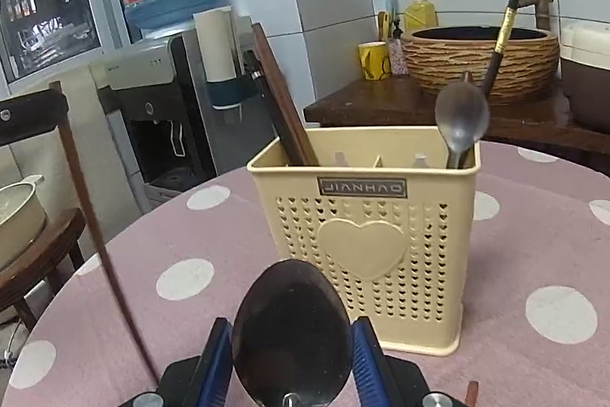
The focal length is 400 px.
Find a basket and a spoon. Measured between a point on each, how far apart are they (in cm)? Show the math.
Basket: pixel (381, 222), depth ~ 23.4 cm
Spoon: pixel (463, 111), depth ~ 21.6 cm
Difference across the image ~ 8.3 cm
Depth difference = 23.4 - 21.6 = 1.8 cm
Distance = sqrt(difference across the image**2 + depth difference**2) = sqrt(8.3**2 + 1.8**2) = 8.5 cm
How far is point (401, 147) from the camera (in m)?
0.272
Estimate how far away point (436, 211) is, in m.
0.215
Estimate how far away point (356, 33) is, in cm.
108.4
